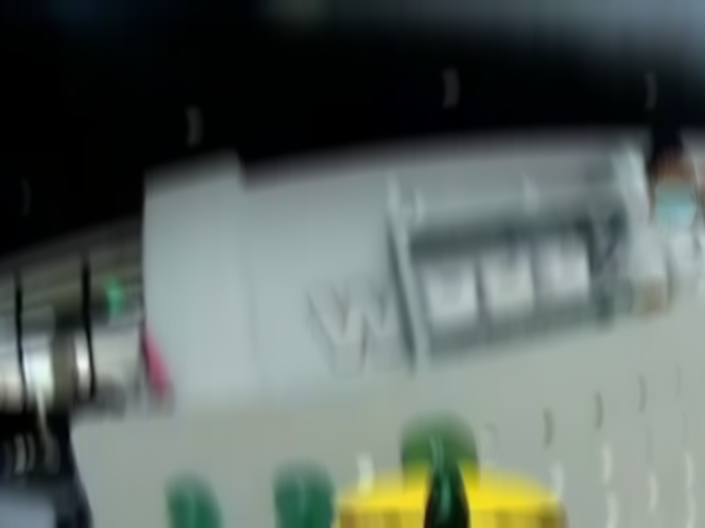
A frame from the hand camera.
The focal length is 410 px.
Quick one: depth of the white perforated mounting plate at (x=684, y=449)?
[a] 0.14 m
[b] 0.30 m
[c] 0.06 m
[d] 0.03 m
[a] 0.14 m
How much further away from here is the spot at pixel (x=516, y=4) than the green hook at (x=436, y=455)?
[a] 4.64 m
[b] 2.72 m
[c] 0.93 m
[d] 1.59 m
[d] 1.59 m
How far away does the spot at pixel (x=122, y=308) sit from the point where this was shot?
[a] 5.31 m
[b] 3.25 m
[b] 3.25 m
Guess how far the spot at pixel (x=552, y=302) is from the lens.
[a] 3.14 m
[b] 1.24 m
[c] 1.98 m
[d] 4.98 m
[c] 1.98 m
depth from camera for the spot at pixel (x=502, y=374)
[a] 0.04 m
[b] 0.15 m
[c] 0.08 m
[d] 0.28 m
[b] 0.15 m
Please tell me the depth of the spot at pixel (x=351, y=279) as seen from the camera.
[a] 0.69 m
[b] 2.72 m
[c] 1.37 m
[b] 2.72 m
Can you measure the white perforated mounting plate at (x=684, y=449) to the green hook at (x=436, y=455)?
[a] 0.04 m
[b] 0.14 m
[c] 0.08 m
[b] 0.14 m
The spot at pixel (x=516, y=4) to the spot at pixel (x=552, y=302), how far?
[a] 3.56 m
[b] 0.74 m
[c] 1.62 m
[c] 1.62 m
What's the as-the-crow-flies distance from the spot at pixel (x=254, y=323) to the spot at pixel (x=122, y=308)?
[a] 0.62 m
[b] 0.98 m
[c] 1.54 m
[c] 1.54 m
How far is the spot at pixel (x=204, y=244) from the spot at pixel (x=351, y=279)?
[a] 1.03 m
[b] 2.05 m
[a] 1.03 m
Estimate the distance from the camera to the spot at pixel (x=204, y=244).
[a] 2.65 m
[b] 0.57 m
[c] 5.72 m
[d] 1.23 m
[a] 2.65 m
